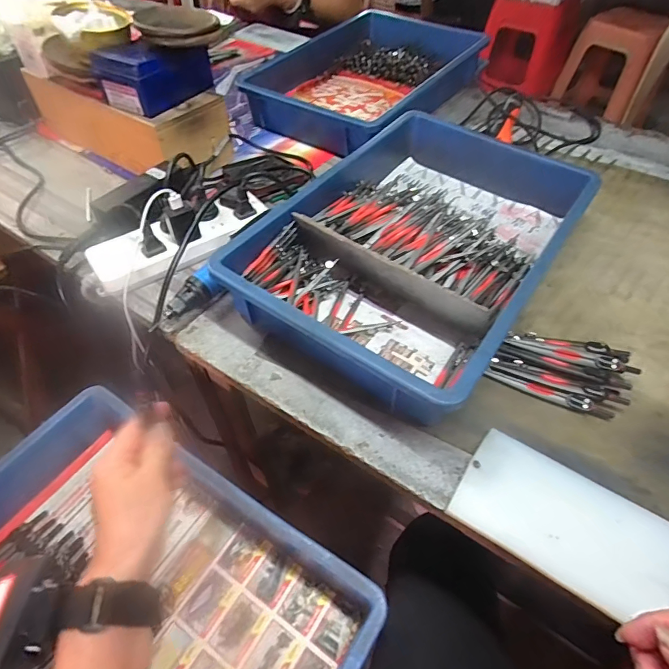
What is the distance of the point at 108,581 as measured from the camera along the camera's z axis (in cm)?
27.2

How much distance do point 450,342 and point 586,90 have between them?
2.496 m

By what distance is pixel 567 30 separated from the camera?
189.2 cm

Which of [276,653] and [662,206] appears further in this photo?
[662,206]

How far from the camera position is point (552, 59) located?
6.637 ft

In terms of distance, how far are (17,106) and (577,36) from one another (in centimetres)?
224.8

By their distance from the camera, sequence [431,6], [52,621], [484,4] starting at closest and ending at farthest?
[52,621] < [431,6] < [484,4]

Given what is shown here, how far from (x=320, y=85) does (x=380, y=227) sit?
1.803ft

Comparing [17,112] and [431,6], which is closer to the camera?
[17,112]

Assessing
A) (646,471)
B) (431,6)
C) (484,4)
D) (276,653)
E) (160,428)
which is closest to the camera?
(160,428)

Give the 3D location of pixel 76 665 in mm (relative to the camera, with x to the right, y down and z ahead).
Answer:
(-144, 185, 244)

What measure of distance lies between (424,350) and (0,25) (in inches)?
34.48

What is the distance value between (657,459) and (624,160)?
57.1 centimetres

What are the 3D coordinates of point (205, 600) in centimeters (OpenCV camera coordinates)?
(-13.8, 28.6, 46.9)

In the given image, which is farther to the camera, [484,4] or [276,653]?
[484,4]

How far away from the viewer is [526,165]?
24.11 inches

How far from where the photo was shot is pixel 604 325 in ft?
1.656

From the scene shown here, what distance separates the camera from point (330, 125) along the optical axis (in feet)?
2.263

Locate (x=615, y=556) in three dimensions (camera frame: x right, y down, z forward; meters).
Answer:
(0.218, 0.172, 0.339)

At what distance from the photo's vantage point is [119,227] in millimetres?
568

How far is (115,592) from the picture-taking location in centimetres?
27.1

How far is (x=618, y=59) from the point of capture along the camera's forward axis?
1.953 m

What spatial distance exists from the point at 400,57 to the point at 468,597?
0.922 metres
